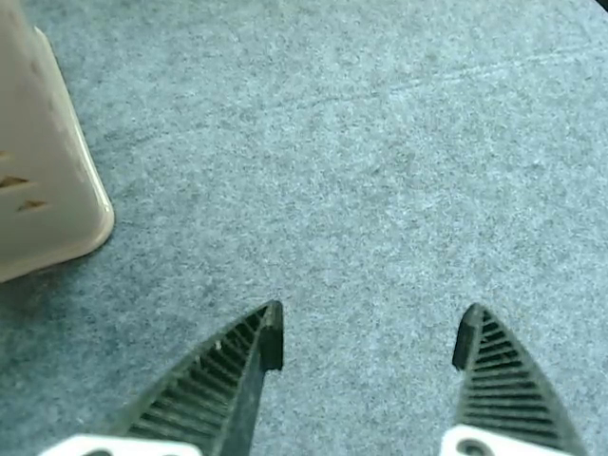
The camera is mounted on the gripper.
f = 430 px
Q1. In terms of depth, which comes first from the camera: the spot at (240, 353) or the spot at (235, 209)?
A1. The spot at (240, 353).

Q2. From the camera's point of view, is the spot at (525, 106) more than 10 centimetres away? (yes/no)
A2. Yes.

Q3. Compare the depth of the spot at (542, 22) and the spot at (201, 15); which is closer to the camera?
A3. The spot at (201, 15).

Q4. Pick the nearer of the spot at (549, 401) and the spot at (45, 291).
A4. The spot at (549, 401).

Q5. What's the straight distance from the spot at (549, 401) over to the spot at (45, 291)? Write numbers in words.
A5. Nineteen centimetres.

